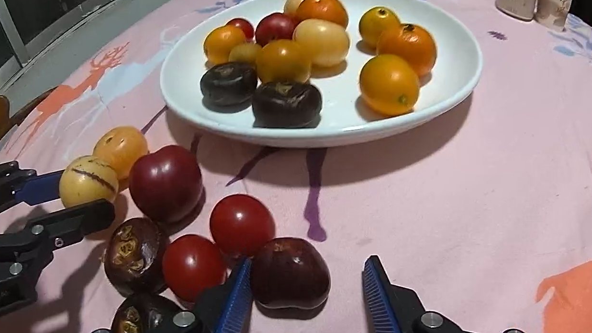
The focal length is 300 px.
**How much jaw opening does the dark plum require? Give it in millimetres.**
31 mm

